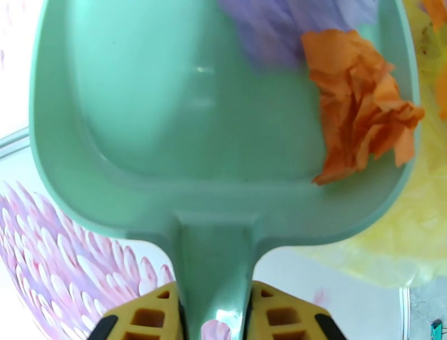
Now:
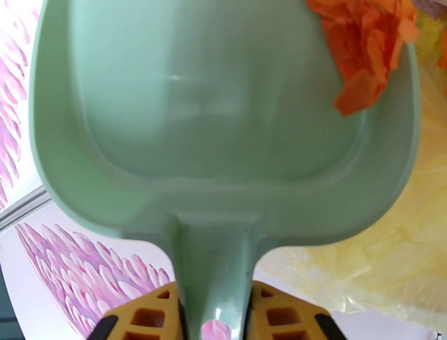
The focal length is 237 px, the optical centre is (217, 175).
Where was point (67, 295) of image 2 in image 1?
[18, 264]
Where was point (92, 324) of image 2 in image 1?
[43, 301]
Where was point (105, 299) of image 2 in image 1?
[60, 274]
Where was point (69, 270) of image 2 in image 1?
[23, 235]
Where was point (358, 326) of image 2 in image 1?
hidden
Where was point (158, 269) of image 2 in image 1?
[125, 247]
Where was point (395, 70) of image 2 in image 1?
moved
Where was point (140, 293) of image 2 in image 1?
[101, 272]
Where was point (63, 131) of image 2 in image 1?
moved
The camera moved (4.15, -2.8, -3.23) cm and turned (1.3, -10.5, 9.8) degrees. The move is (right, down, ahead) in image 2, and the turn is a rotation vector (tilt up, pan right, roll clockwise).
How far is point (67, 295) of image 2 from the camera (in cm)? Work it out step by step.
In image 1: (18, 264)
Lens distortion: too large to triangulate
Depth by eye ≈ 34.9 cm
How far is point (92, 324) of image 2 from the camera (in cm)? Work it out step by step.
In image 1: (43, 301)
Lens distortion: too large to triangulate
Depth by eye ≈ 33.0 cm
